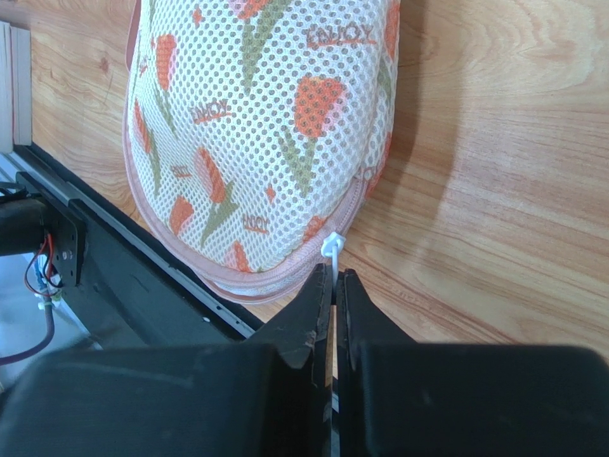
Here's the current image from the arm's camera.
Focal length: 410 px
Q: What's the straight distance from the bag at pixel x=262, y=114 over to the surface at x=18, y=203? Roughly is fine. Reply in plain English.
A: roughly 17 inches
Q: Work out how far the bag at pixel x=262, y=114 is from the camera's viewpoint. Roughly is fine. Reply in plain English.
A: Close to 6 inches.
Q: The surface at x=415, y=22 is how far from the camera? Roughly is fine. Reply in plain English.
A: Roughly 6 inches.
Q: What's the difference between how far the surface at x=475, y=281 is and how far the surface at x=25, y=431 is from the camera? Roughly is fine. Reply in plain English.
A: 5 inches, approximately.
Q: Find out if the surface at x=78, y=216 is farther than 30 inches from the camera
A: nope
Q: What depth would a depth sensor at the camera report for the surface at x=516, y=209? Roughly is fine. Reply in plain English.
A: I'd estimate 6 inches.
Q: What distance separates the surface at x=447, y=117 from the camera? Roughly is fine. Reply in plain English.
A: Estimated at 6 inches.
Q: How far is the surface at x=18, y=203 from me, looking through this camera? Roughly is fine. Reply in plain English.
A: 18 inches or so.
